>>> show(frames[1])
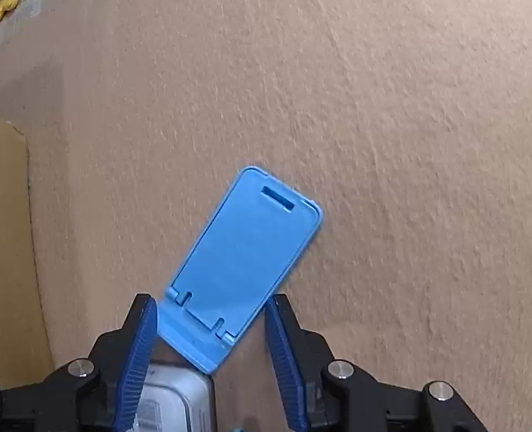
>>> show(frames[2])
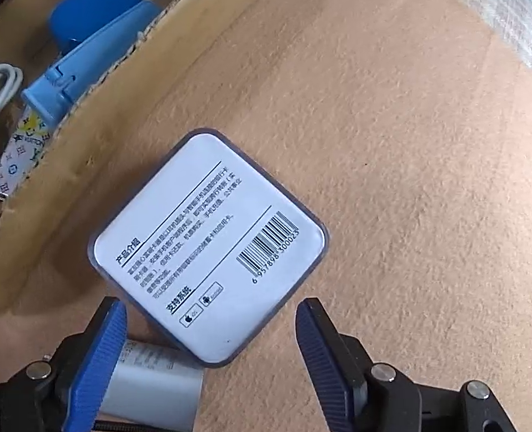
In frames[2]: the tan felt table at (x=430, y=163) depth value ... 17 centimeters
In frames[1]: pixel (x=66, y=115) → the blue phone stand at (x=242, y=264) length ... 13 centimeters
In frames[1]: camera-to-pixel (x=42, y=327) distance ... 15 centimeters
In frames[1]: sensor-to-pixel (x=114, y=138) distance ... 15 centimeters
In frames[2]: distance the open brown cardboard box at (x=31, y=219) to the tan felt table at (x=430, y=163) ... 18 centimeters
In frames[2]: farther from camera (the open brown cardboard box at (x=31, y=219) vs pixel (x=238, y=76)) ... Pixel (x=238, y=76)
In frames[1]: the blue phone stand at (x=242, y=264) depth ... 13 centimeters
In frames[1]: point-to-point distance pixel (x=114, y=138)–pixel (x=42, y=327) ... 11 centimeters
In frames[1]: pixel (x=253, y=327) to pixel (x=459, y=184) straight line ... 10 centimeters
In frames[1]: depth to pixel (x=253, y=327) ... 13 centimeters
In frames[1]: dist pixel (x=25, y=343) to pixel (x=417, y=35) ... 23 centimeters
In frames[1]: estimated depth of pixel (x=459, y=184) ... 12 centimeters
